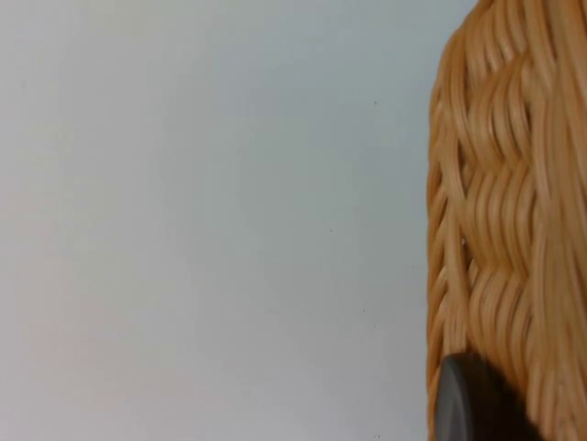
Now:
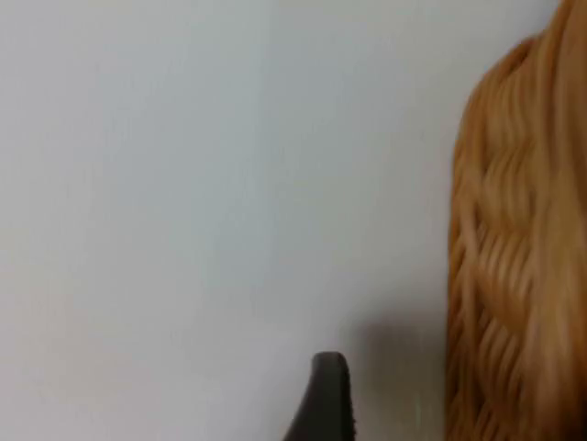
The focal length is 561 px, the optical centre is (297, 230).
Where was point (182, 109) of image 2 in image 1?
[143, 301]
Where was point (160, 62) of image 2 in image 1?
[132, 276]
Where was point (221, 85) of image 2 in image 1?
[166, 287]
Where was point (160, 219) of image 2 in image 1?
[126, 364]
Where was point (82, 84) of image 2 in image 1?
[88, 290]
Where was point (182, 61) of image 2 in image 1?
[144, 274]
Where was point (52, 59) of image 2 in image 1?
[73, 277]
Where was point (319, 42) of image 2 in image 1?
[226, 261]
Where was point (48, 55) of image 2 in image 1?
[71, 275]
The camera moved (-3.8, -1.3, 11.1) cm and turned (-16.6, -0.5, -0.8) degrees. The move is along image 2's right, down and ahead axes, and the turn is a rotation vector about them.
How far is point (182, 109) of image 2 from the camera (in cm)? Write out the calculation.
In image 1: (143, 301)
Lens distortion: small
Corrected for the turn = (143, 301) rotated by (16.6, 0.5, 0.8) degrees = (148, 135)
Shift in x = 148 - 182 = -34 px
Pixels from centre = 148 - 297 = -149 px
Depth = (focal length * move right - pixels from centre * move ahead) / shift = (561 * (-3.8) - (-149) * 11.1) / (-34) = (-2131.8 - (-1653.9)) / (-34) = -477.9 / (-34) = 14.1 cm
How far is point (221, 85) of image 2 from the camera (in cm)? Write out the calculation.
In image 1: (166, 287)
Lens distortion: small
Corrected for the turn = (166, 287) rotated by (16.6, 0.5, 0.8) degrees = (170, 121)
Shift in x = 170 - 221 = -51 px
Pixels from centre = 170 - 297 = -127 px
Depth = (focal length * move right - pixels from centre * move ahead) / shift = (561 * (-3.8) - (-127) * 11.1) / (-51) = (-2131.8 - (-1409.7)) / (-51) = -722.1 / (-51) = 14.2 cm
